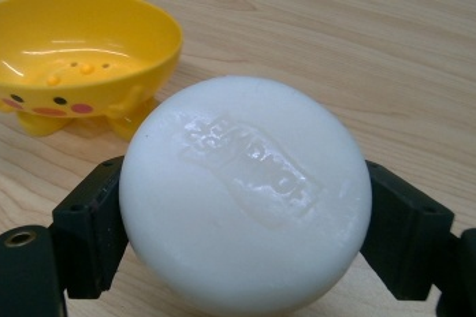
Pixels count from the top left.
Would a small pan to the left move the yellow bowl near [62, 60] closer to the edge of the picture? No.
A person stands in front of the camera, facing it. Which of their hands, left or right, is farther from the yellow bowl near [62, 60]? Left.
